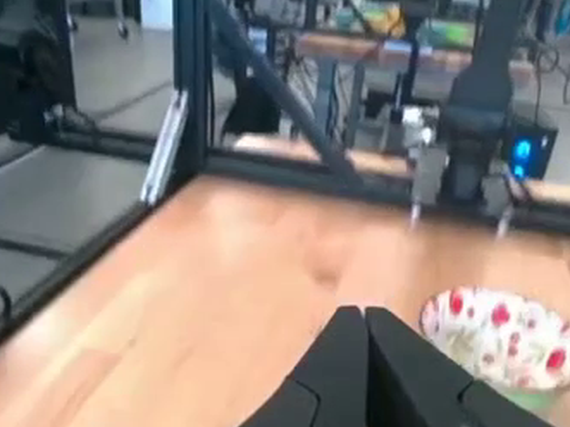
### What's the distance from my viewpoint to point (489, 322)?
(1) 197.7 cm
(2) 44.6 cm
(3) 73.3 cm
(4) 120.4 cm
2

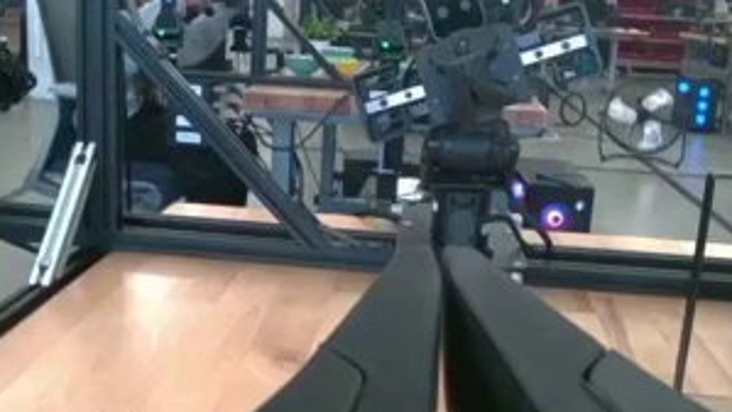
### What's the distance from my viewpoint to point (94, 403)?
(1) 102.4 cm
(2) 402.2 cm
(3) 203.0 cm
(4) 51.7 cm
4

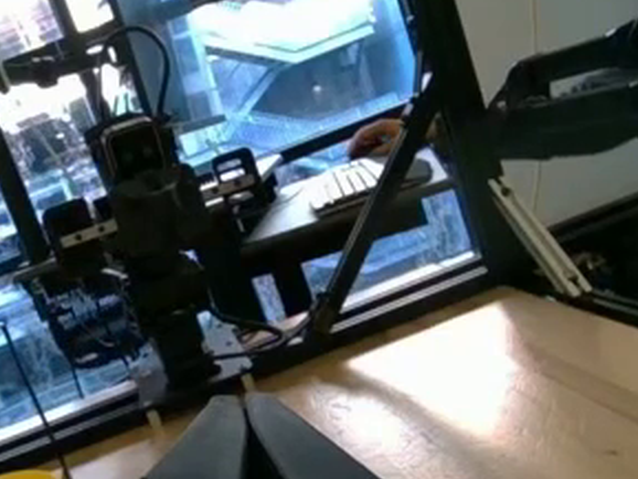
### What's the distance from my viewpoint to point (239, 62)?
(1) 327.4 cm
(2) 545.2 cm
1

